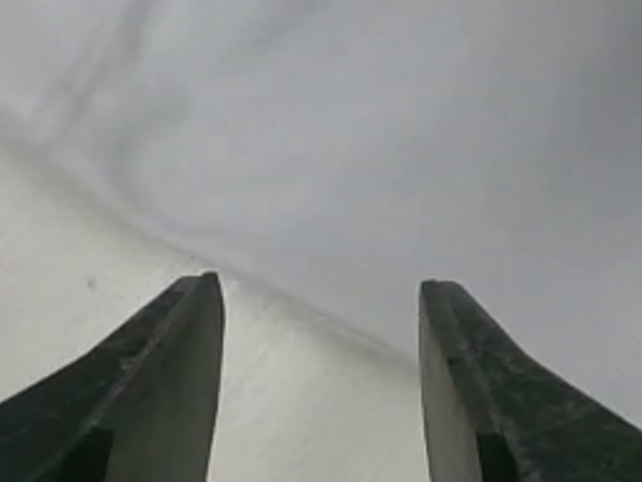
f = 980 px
The distance of the surface at 633,8 from the surface at 159,327 is about 221 mm.
The z-distance from the camera to the surface at 159,327 is 120 mm.
The surface at 236,382 lies at a distance from the surface at 455,184 of about 90 mm.
The direct distance between the surface at 595,43 and the surface at 362,392 works out to 127 mm.
